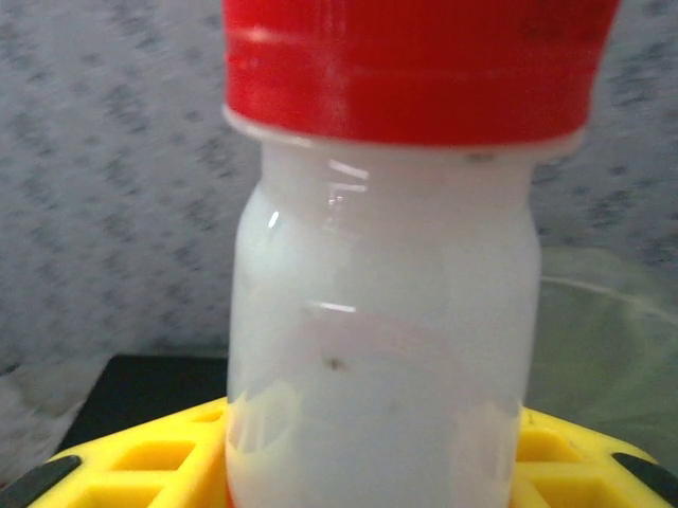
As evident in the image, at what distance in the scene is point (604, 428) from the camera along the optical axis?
335 mm

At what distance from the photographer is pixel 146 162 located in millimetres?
409

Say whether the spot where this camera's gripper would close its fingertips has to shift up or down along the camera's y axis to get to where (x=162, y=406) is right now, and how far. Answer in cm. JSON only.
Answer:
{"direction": "down", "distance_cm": 17.8}

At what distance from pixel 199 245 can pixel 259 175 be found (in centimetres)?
14.3

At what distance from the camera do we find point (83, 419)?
0.600m

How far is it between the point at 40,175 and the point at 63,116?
0.097 metres

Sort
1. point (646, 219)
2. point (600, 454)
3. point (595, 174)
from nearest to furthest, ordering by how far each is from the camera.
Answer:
1. point (600, 454)
2. point (595, 174)
3. point (646, 219)

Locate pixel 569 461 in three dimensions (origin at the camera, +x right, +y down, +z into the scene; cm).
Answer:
(3.5, 3.2, 6.3)

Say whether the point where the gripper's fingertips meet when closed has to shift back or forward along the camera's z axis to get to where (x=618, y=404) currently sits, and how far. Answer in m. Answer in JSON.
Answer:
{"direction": "forward", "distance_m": 0.217}

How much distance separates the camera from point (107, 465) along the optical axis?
0.062 m

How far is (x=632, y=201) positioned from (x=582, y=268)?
0.149 meters

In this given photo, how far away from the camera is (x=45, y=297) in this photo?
63.2cm

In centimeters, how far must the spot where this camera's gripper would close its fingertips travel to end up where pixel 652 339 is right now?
25.6

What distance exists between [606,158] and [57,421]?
86.9 centimetres

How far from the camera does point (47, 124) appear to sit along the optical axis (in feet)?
1.274

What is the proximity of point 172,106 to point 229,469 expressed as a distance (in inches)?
14.17

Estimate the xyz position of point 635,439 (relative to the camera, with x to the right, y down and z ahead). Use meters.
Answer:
(0.223, 0.141, 0.310)

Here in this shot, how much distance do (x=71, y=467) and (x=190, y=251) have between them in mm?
468

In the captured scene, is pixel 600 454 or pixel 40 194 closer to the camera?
pixel 600 454

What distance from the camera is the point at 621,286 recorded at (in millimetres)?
265

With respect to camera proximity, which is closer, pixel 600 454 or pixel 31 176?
pixel 600 454

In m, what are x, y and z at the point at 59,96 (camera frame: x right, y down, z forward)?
(-0.250, -0.140, 0.364)

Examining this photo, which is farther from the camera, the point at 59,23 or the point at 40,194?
the point at 40,194

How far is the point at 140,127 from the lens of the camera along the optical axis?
37.9 centimetres

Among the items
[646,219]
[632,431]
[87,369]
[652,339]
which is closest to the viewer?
[652,339]

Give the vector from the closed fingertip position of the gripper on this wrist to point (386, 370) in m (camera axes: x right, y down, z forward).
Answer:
(0.004, -0.021, -0.044)

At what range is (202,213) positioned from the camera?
0.453 meters
